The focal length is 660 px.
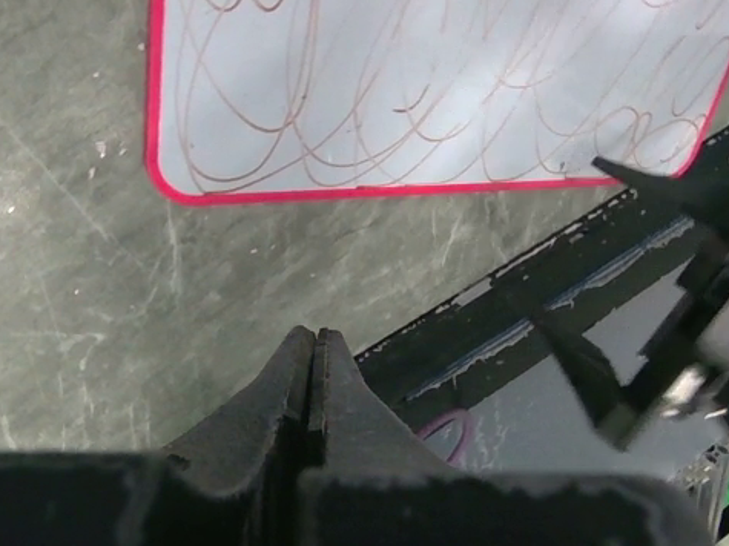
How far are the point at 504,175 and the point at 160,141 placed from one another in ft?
0.729

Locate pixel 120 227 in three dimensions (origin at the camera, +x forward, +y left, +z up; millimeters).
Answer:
(323, 121, 22)

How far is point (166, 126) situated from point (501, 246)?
10.05 inches

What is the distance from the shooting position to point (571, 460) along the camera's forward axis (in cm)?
68.4

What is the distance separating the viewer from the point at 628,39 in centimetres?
42.3

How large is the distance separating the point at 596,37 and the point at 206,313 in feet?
0.951

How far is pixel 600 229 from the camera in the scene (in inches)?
20.31

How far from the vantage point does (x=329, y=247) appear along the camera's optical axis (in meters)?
0.395

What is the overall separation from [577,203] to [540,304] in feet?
0.283

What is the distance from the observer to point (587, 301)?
0.549 m

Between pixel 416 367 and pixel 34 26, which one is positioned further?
pixel 416 367

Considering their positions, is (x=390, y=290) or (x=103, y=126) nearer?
(x=103, y=126)

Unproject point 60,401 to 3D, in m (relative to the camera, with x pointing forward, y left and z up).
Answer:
(0.357, 0.166, -0.070)

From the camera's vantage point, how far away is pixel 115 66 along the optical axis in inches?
11.21

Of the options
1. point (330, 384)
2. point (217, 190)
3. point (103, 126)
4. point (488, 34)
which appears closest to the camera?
point (330, 384)

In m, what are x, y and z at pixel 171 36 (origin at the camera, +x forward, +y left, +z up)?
(0.286, 0.085, 0.104)

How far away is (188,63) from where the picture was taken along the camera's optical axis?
0.970 feet

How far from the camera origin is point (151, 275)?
345mm

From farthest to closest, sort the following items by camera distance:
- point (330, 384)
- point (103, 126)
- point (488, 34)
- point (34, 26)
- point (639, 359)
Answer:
point (639, 359) → point (488, 34) → point (103, 126) → point (34, 26) → point (330, 384)

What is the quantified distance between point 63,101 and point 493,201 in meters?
0.271

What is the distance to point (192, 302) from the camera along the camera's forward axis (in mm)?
367

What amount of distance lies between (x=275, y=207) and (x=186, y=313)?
0.255ft

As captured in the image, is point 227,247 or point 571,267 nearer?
point 227,247
